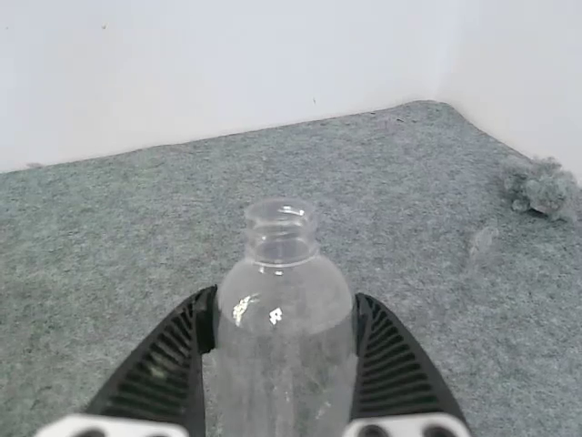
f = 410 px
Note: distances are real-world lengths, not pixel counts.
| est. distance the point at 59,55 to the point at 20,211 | 150 mm |
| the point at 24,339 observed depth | 266 mm |
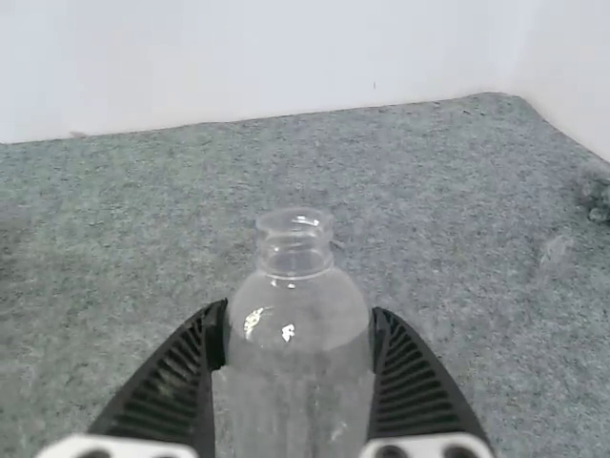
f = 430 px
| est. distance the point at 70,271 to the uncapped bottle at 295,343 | 233 mm |
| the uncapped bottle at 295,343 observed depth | 120 mm |
